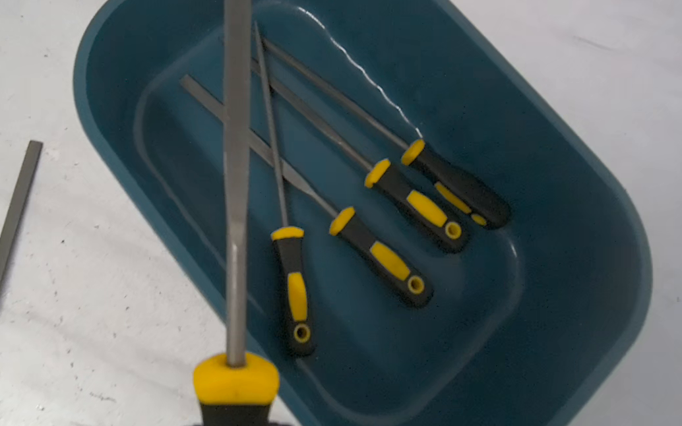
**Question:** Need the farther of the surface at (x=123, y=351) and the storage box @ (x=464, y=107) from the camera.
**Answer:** the storage box @ (x=464, y=107)

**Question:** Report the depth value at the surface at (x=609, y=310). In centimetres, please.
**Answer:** 22.4 centimetres

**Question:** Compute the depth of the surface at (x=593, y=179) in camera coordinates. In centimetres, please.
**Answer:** 23.2 centimetres

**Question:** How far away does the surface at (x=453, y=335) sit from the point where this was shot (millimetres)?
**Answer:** 259 millimetres

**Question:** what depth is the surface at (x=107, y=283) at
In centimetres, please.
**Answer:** 21.4 centimetres

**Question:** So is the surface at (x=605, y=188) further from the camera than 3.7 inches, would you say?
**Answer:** yep

